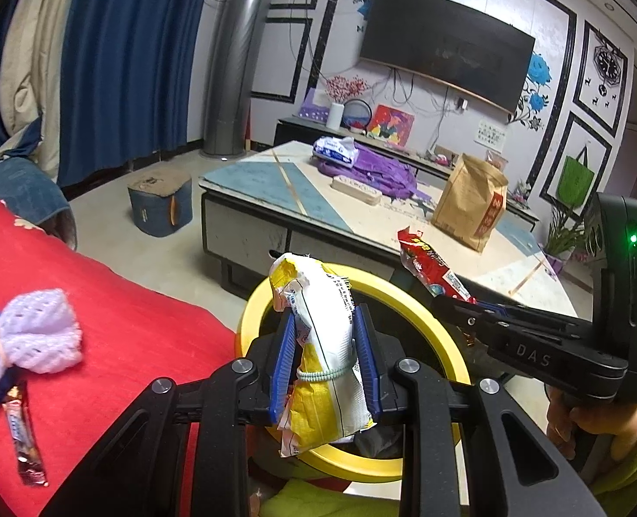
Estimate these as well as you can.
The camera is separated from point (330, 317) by 11 cm.
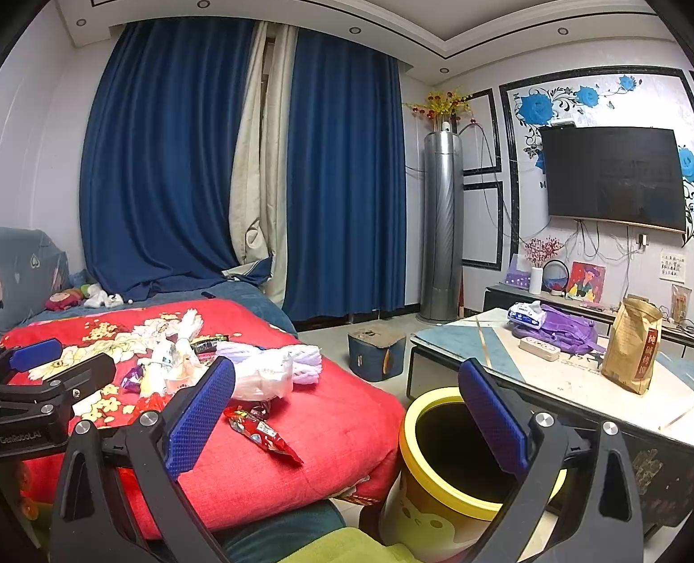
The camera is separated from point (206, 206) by 164 cm.
